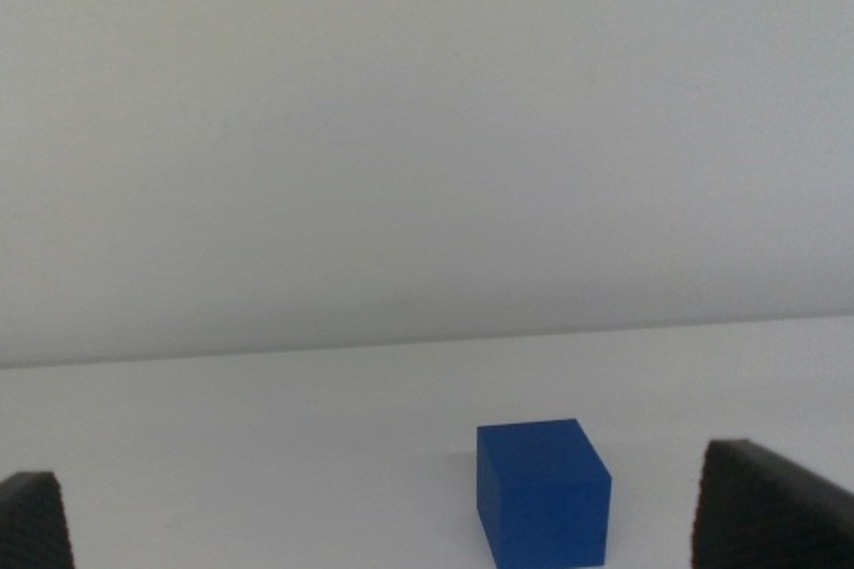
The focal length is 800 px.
how far sideways is the blue cube at x=544, y=497 from the tool tip
Give it in centimeters. Leave out the unit. Count right as positive. -> +8.2
Looking down the gripper's axis, how far ahead of the tips is the blue cube at x=544, y=497? Give it in centimeters. Leave out the unit. -> 20.0
